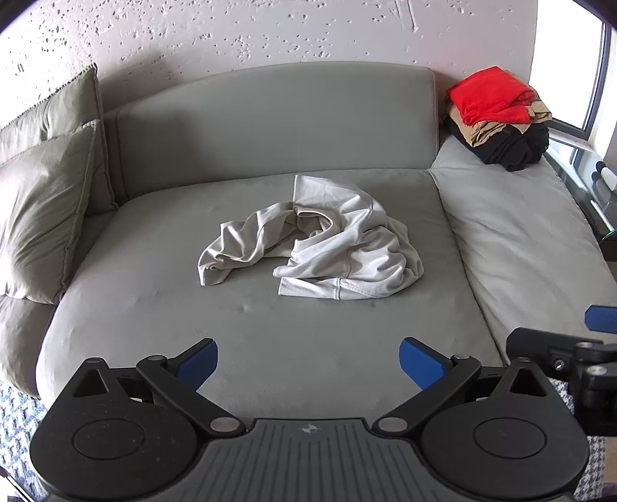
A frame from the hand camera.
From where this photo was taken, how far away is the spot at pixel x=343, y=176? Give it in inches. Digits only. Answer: 23.7
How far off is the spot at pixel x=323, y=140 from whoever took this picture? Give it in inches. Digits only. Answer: 24.1
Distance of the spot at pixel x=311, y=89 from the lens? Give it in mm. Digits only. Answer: 560
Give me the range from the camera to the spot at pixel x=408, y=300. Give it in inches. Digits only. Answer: 15.0
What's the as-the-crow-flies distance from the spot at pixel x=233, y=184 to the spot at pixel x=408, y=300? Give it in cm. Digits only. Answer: 47.5
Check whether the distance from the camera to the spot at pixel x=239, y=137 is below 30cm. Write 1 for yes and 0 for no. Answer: 0
